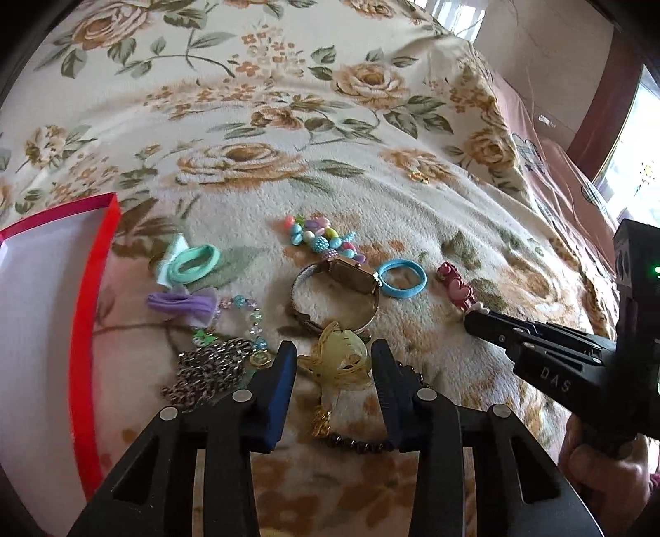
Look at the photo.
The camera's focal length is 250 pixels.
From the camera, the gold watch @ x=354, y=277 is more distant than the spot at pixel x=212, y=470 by 13 centimetres.
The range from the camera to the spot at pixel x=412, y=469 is 10 centimetres.
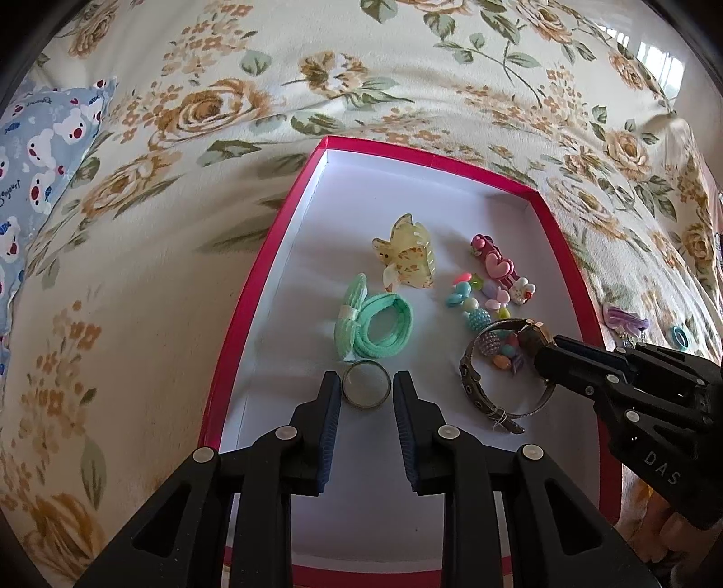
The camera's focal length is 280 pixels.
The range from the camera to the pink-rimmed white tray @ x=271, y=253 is 14 centimetres.
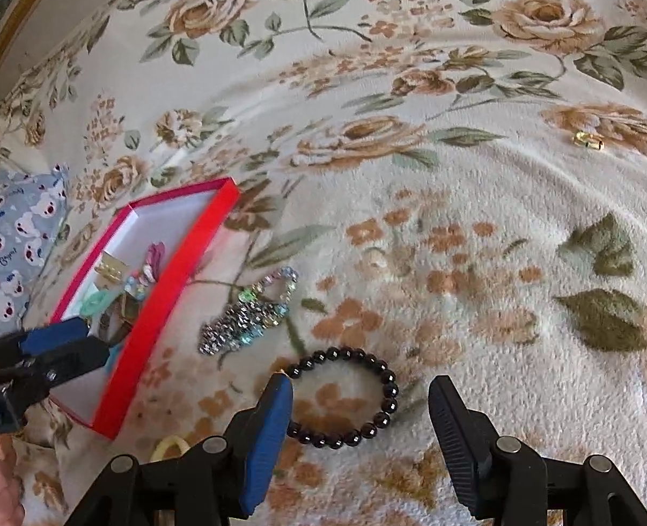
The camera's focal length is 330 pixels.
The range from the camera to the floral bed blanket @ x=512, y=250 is 17 centimetres.
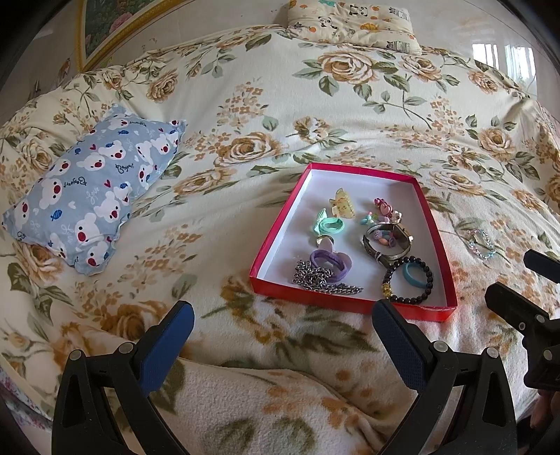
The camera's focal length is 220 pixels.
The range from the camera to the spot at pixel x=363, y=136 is 53 centimetres.
